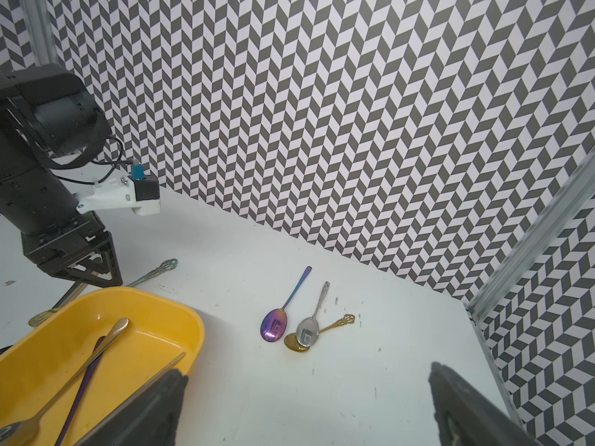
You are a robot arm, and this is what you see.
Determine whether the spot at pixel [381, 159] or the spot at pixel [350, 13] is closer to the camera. spot at pixel [350, 13]
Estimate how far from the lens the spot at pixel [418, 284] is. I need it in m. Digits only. 0.640
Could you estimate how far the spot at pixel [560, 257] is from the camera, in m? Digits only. 0.481
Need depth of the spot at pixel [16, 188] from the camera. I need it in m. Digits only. 0.259
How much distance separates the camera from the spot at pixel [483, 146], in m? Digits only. 0.487
